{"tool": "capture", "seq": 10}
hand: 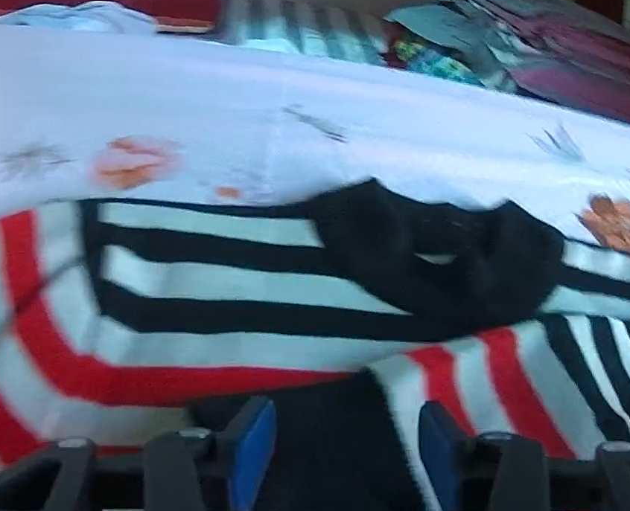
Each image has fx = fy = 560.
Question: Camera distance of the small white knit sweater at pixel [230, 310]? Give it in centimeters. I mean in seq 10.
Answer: 24.0

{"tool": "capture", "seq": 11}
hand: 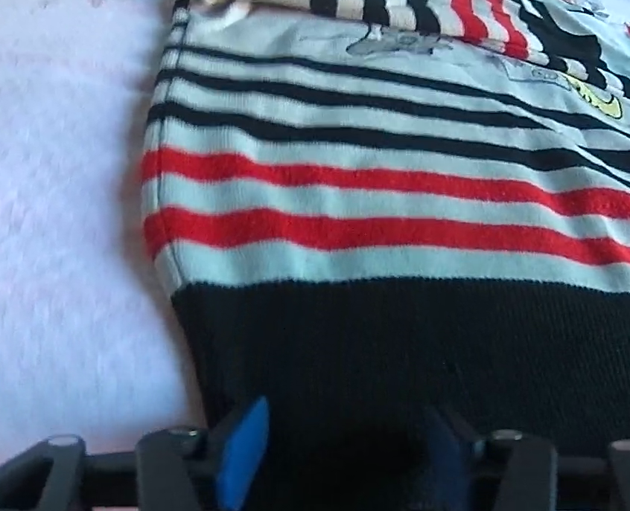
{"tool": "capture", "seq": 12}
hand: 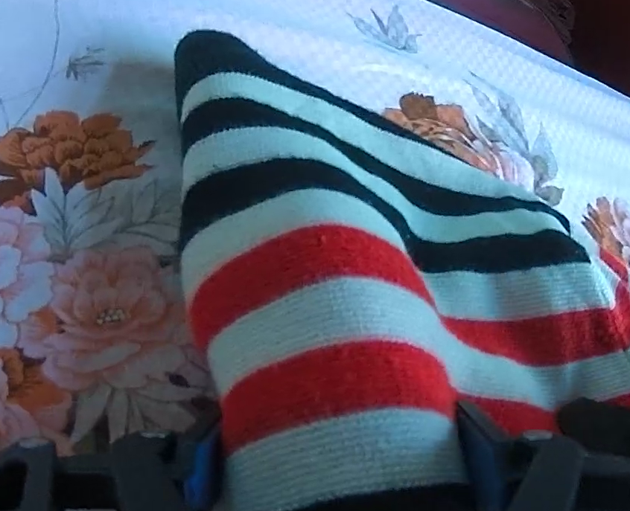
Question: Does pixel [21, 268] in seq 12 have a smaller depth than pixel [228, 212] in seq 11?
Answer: yes

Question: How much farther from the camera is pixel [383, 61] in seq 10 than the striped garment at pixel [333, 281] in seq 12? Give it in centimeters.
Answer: 125.3

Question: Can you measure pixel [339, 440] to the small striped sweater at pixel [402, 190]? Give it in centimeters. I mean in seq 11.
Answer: 12.5

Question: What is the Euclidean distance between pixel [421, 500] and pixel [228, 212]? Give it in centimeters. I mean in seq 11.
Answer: 12.6

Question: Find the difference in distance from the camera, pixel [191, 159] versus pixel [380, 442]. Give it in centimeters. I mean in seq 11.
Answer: 6.6

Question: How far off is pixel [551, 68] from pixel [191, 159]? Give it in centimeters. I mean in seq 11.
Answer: 32.1

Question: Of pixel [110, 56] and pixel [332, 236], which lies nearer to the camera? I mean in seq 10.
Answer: pixel [332, 236]

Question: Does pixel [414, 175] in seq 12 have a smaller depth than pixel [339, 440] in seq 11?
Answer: no

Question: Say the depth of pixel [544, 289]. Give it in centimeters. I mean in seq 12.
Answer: 20.2

